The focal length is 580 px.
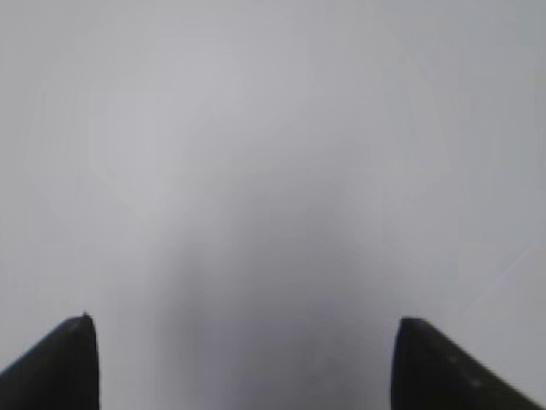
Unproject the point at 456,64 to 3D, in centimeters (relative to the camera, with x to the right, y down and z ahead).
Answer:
(8.3, -6.4, 27.4)

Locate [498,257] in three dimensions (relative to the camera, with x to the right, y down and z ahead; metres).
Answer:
(0.102, 0.024, 0.275)

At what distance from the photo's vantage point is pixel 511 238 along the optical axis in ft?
0.902

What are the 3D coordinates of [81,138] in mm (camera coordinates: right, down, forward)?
(-90, -31, 267)

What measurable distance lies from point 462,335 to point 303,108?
0.127m

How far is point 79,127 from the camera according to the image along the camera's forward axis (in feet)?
0.875

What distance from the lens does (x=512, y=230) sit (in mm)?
275

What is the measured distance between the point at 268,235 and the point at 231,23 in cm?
10.0

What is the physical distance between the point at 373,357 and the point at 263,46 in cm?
15.2

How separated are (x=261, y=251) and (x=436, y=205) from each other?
3.28 inches

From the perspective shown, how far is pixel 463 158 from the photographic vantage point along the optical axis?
0.274 metres

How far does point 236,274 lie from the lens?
27.0 centimetres

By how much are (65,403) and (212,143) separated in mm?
182

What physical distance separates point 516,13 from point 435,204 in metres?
0.094

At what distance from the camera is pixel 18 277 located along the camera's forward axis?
10.45 inches

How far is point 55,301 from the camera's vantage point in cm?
26.6

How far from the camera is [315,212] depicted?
0.271m

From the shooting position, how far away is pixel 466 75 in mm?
274
